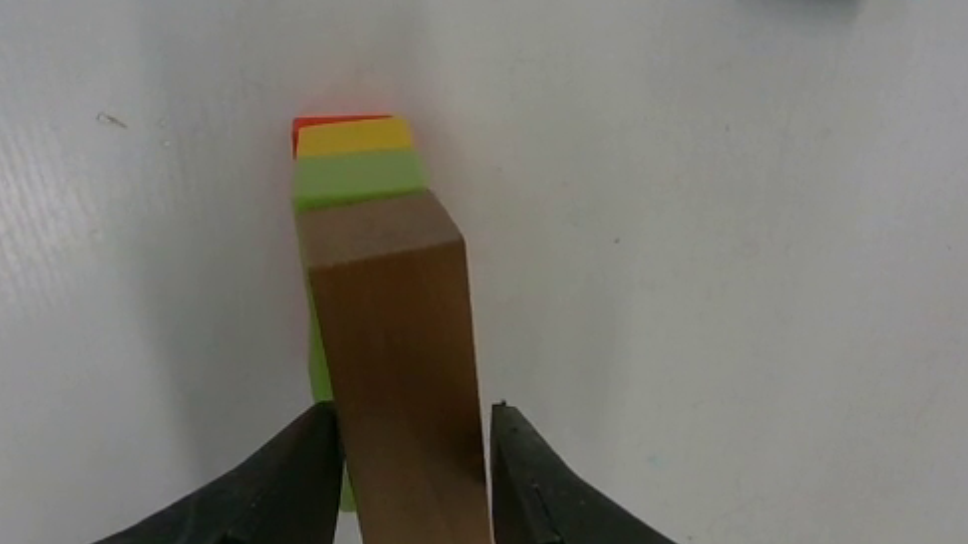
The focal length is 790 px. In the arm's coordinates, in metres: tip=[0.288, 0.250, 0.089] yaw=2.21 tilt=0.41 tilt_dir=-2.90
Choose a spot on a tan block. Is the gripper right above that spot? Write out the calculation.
Tan block: pixel (397, 387)
Going straight down, the gripper lands at: (413, 421)
Error right in the image ≈ -0.004 m
Error up in the image ≈ 0.015 m
Image right, in the arm's axes = (cos(yaw), sin(yaw)) = (cos(2.21), sin(2.21)) = (-0.597, 0.803)
Image up, in the arm's axes = (-sin(yaw), cos(yaw)) = (-0.803, -0.597)
Move = error right × image right + error up × image up = -0.004 × (-0.597, 0.803) + 0.015 × (-0.803, -0.597) = (-0.010, -0.012) m
New position = tip + move = (0.288, 0.250) + (-0.010, -0.012) = (0.278, 0.238) m
Length of the move = √((-0.010)² + (-0.012)²) = 0.016 m
Lined up (within 0.02 m)? 0.016 < 0.02, so yes
